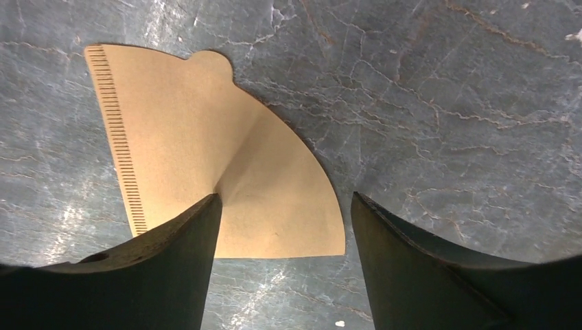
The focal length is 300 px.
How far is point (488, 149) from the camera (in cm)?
14.7
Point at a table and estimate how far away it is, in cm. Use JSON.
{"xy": [446, 103], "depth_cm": 13.5}
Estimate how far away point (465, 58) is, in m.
0.126
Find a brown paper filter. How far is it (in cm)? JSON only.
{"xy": [206, 158], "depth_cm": 14.1}
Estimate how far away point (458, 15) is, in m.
0.118
